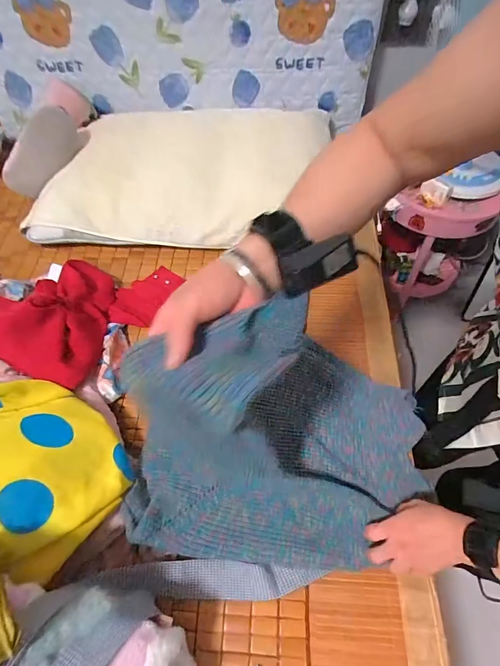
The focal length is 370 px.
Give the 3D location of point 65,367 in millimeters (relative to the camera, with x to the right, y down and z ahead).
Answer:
(-292, 55, 582)

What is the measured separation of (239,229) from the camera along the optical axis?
79.0 cm

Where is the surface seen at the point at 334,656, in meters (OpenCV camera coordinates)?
(0.104, 0.400, 0.453)

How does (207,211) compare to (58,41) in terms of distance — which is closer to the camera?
(207,211)

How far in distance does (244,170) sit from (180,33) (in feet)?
1.131

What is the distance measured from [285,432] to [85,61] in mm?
968

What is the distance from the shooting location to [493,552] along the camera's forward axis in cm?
38.3

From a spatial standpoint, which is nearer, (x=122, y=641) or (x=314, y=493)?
(x=122, y=641)

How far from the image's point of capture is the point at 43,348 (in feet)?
1.940

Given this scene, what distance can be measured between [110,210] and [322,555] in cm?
74.5

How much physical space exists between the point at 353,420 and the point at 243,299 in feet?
1.279

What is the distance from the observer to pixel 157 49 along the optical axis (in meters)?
0.840

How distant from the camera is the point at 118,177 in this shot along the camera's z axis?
0.780 meters

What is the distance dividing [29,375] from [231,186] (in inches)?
20.68

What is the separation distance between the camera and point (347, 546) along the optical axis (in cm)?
49.4

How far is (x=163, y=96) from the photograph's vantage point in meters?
0.935

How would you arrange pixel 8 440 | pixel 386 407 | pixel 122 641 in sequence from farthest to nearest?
pixel 386 407, pixel 8 440, pixel 122 641

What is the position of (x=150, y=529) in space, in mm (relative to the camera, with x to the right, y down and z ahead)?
(-138, 271, 507)

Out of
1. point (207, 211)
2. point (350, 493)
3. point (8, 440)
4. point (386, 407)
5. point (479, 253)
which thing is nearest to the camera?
point (8, 440)

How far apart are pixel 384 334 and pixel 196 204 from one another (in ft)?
1.694

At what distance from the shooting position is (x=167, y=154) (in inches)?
29.27

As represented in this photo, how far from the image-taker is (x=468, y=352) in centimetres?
49.1

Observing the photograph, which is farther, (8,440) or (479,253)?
(479,253)
